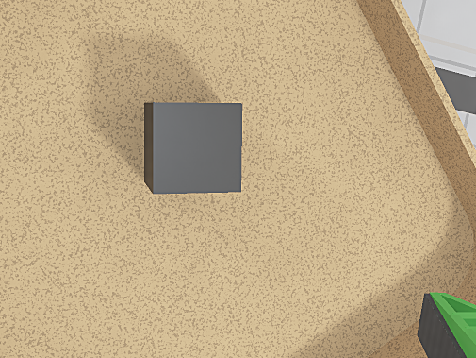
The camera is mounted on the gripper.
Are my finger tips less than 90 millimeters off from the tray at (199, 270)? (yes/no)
no

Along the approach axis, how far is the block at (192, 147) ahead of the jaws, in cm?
11.5

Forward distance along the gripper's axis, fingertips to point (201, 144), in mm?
116

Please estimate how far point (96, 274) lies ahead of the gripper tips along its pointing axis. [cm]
12.3

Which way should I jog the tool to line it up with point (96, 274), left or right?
left

